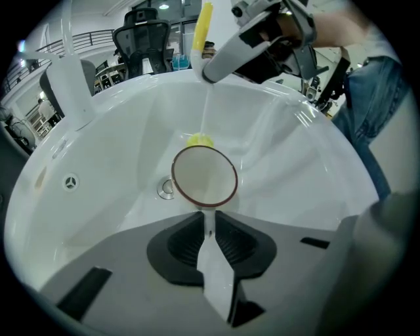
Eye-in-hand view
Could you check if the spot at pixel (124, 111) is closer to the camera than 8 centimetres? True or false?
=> false
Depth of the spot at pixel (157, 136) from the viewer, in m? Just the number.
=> 0.230
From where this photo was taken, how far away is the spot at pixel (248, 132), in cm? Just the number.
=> 23.9
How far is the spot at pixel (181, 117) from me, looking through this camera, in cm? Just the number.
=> 25.2
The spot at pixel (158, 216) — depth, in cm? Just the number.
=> 16.9
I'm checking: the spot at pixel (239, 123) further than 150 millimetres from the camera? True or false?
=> true
